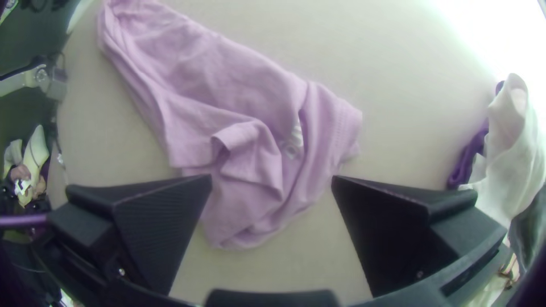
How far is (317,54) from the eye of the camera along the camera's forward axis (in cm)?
19.4

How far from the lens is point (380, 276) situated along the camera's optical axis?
5.4cm

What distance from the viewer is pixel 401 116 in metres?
0.175

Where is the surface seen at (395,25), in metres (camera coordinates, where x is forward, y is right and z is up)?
(0.187, 0.156, 0.134)

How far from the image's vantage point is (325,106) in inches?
6.30

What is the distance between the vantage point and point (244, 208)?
0.498 ft

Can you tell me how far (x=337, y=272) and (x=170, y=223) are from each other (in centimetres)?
18.9

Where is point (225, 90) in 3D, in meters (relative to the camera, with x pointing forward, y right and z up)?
(0.175, -0.044, 0.037)

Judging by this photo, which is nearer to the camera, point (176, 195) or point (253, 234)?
point (176, 195)

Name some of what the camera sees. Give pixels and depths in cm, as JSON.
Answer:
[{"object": "shirt", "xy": [245, 154], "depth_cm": 15.6}]

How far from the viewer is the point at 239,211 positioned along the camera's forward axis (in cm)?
15.4

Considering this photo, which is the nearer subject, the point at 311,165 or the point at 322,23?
the point at 311,165

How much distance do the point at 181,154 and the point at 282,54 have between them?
0.149 meters

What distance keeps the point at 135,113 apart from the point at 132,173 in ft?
0.270

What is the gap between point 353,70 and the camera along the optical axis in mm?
187

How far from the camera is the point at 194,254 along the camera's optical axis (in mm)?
185

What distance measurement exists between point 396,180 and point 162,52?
1.014 feet
